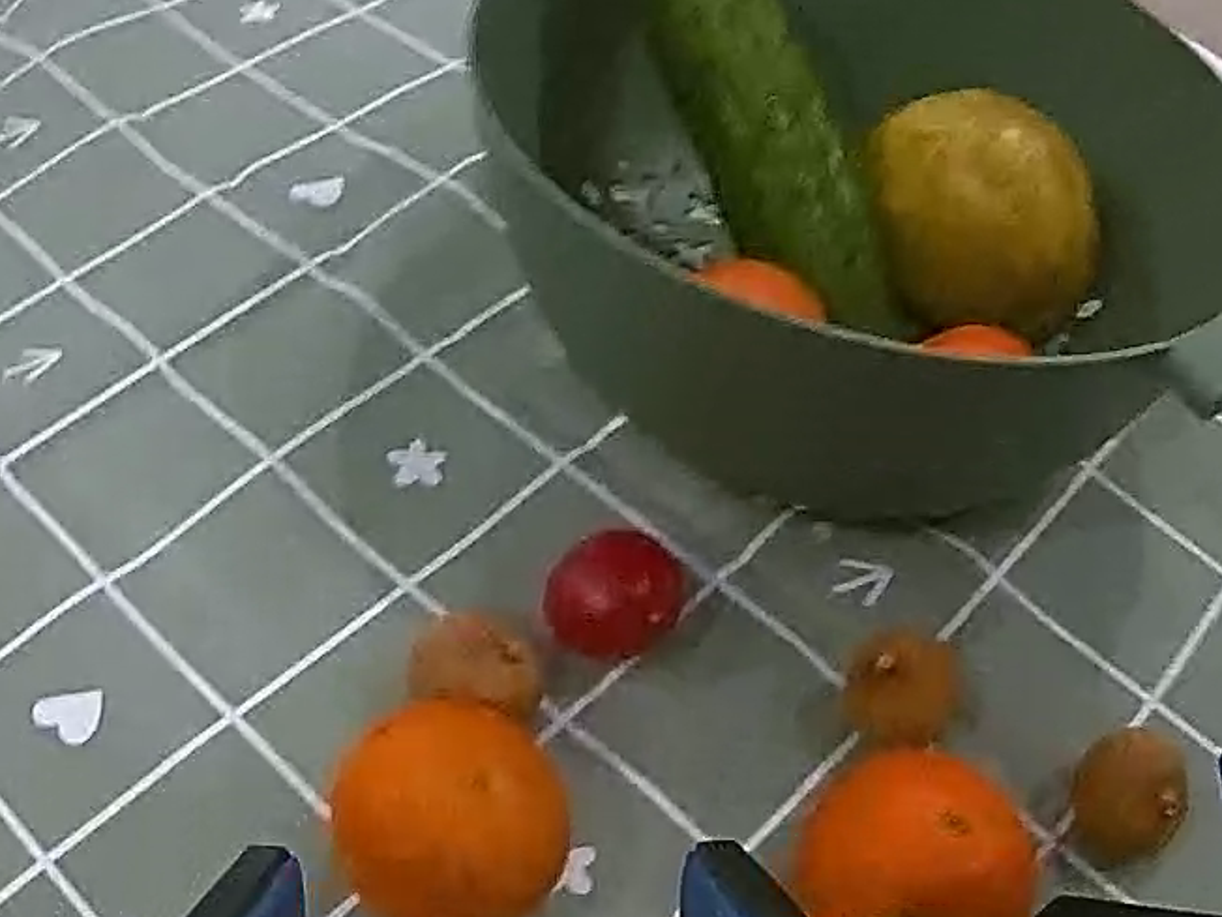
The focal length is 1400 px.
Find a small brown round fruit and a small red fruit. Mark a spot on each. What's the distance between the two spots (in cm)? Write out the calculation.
Small brown round fruit: pixel (1131, 784), depth ≈ 25.5 cm
Small red fruit: pixel (621, 589), depth ≈ 28.3 cm
Difference across the image ≈ 10.8 cm
Depth difference = 28.3 - 25.5 = 2.8 cm
Straight-line distance = √(difference across the image² + depth difference²) = √(10.8² + 2.8²) = 11.2 cm
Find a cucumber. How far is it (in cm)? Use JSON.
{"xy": [735, 66], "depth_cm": 32.1}
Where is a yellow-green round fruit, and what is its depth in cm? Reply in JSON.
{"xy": [984, 192], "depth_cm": 31.8}
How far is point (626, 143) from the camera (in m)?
0.39
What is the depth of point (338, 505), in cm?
32.1
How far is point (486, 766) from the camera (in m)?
0.24
